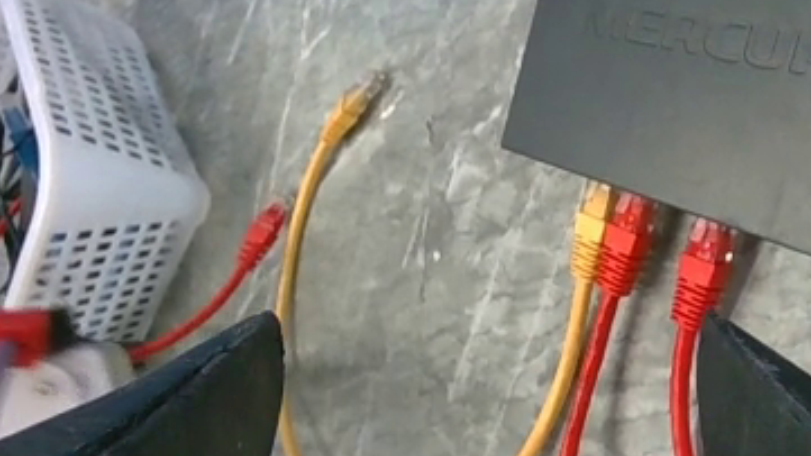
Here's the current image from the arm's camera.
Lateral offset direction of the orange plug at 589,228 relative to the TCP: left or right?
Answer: right
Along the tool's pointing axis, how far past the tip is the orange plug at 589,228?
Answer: around 4.2 in
